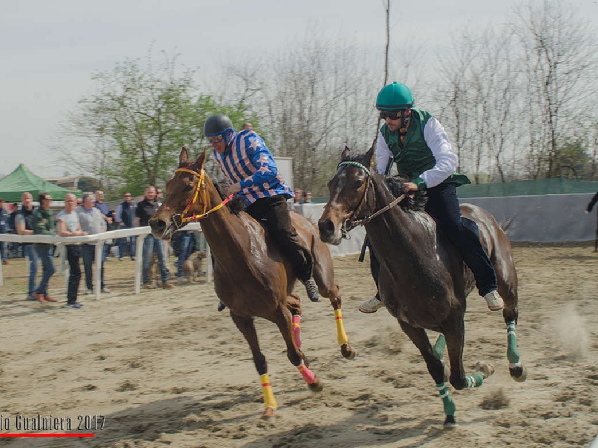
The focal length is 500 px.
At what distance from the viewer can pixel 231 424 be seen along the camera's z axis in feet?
13.4

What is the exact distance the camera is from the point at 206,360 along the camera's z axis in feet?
19.2

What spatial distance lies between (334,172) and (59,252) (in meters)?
15.2

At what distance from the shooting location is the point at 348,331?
265 inches

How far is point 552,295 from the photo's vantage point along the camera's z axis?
8.25 meters

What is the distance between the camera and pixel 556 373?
15.3 ft

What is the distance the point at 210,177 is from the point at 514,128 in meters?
19.5

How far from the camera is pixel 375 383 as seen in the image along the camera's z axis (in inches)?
187

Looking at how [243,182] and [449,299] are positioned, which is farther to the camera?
[243,182]

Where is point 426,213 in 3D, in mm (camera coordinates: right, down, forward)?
(1031, -86, 4076)

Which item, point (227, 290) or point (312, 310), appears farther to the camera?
point (312, 310)

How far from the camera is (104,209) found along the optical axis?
44.9ft

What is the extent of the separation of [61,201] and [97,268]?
47.7 ft

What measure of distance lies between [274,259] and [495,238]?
2.09 metres

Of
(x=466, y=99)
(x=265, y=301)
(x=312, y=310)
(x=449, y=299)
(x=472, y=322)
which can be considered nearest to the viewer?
(x=449, y=299)

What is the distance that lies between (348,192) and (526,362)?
9.84 ft

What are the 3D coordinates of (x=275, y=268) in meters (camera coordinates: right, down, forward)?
(-0.22, 0.42, 4.64)

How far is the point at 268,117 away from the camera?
81.7ft

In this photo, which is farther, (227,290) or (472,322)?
(472,322)

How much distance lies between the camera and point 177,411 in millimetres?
4376

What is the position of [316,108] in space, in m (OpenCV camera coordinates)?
(0.84, -5.71, 24.77)

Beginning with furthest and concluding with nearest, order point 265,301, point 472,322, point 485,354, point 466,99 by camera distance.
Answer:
point 466,99 > point 472,322 > point 485,354 > point 265,301

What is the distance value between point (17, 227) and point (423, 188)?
886 centimetres
